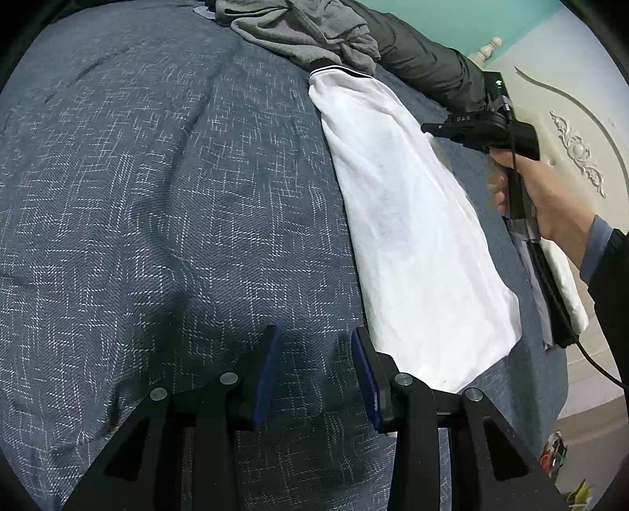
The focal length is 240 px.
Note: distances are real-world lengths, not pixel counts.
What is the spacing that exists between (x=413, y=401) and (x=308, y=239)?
11.4 cm

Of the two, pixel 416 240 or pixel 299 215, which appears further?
pixel 416 240

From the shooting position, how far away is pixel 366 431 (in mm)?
125

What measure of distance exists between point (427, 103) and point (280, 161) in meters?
0.787

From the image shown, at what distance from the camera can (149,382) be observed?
81mm

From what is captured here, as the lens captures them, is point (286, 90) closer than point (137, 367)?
No

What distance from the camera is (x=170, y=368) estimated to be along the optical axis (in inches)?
3.54

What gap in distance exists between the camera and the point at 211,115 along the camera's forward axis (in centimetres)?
15.0

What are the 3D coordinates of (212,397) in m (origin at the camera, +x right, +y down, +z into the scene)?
(-0.033, 0.040, 0.066)

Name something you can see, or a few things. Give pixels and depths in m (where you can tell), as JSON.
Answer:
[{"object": "white garment", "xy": [413, 236], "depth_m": 0.181}, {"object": "cream carved board", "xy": [578, 149]}, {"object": "black-and-white ribbed band", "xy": [338, 71]}, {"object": "blue bedspread", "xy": [157, 197], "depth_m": 0.109}]

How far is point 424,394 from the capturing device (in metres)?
0.067

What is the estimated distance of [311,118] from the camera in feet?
0.695

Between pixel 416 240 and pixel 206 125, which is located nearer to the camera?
pixel 206 125

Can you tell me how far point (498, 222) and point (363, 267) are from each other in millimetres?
499

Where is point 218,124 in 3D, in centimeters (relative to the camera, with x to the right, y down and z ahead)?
(-7.4, -11.2, 15.0)

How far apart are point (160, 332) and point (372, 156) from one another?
0.672 ft

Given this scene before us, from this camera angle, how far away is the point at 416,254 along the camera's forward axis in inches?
7.05

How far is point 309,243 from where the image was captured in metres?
0.153
